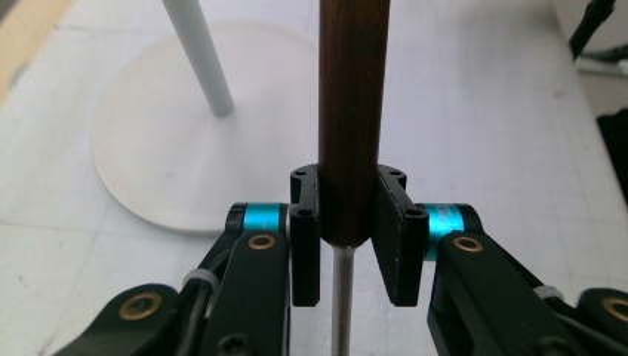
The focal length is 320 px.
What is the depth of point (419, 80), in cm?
28.6
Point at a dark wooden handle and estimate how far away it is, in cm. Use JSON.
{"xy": [354, 20], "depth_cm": 7.6}
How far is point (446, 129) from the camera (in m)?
0.262
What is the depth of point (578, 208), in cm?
23.1
